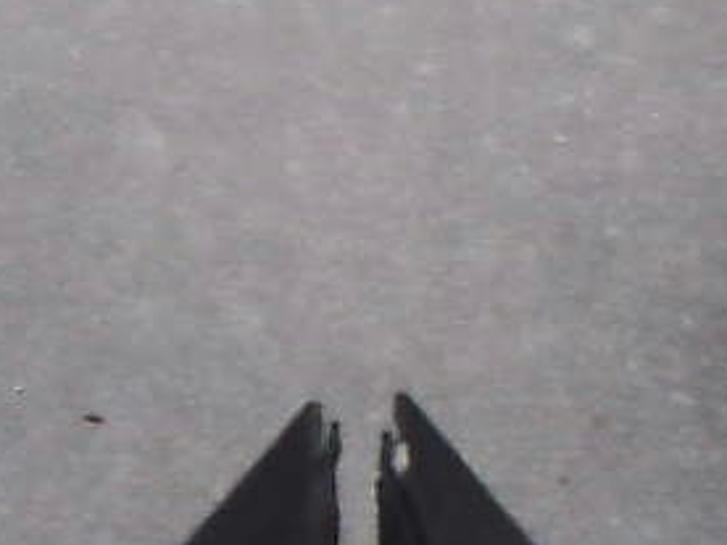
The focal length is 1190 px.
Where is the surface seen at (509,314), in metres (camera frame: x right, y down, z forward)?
(0.037, 0.010, 0.302)

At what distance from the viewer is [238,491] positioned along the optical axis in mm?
106

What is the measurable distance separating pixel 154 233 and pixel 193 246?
1.1 centimetres

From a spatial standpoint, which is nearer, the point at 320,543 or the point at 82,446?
the point at 320,543

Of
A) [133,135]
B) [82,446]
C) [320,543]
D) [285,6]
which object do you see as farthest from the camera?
[285,6]

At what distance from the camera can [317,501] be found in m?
0.105

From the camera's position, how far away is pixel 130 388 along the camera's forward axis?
27.0 cm

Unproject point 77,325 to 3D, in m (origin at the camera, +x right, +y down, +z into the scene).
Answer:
(-0.067, 0.012, 0.282)

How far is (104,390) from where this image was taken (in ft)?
0.880

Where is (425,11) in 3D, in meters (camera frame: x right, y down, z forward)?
(0.022, -0.092, 0.414)

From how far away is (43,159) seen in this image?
329mm

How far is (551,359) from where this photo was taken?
29.1 centimetres

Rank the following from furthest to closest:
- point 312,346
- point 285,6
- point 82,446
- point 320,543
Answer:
1. point 285,6
2. point 312,346
3. point 82,446
4. point 320,543

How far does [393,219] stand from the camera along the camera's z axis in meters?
0.325

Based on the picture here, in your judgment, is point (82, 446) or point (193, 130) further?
point (193, 130)

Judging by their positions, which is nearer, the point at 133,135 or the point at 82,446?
the point at 82,446

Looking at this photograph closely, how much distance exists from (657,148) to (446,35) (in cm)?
8.4

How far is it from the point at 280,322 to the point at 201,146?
7.5 cm

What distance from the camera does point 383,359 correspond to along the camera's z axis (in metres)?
0.285

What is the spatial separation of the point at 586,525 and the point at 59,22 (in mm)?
235

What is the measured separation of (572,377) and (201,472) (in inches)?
3.58

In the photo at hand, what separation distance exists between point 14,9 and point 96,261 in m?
0.129

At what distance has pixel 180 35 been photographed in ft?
1.261
